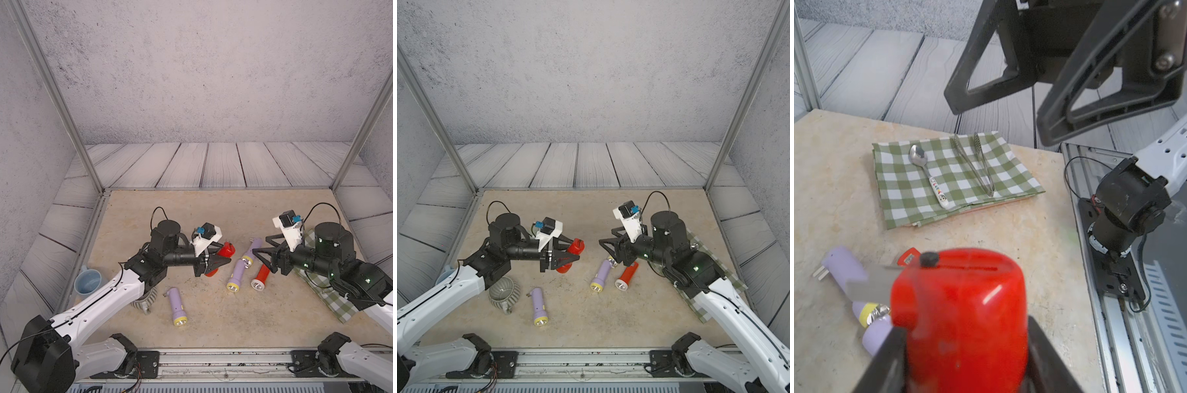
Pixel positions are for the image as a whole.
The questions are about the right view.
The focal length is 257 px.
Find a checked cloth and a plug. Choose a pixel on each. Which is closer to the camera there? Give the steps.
Checked cloth: at (900, 203), depth ≈ 46.1 cm
Plug: at (870, 282), depth ≈ 33.1 cm
Comparison: 33.1 < 46.1
Closer: plug
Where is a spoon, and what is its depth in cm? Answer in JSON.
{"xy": [927, 171], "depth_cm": 52.5}
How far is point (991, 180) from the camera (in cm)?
52.6
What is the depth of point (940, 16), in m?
0.585
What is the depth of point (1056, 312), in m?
0.363
